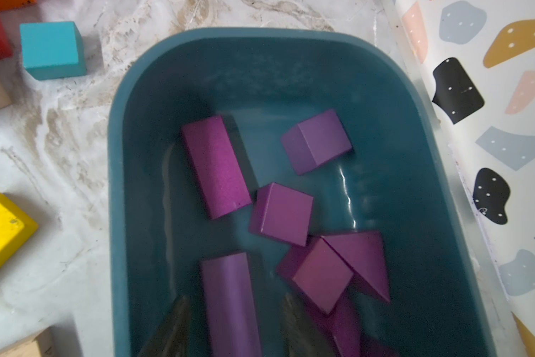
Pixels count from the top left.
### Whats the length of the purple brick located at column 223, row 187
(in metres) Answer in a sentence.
The length of the purple brick located at column 223, row 187 is about 0.058 metres.

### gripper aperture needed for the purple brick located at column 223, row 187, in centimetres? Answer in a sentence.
The purple brick located at column 223, row 187 measures 2.7 centimetres across.

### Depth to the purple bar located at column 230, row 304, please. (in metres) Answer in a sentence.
The purple bar located at column 230, row 304 sits 0.136 metres from the camera.

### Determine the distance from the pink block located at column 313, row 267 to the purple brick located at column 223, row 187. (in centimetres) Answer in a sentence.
The pink block located at column 313, row 267 and the purple brick located at column 223, row 187 are 6.8 centimetres apart.

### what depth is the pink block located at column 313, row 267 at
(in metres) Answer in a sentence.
Seen from the camera, the pink block located at column 313, row 267 lies at a depth of 0.138 metres.

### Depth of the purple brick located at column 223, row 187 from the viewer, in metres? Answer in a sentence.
From the lens, the purple brick located at column 223, row 187 is about 0.149 metres away.

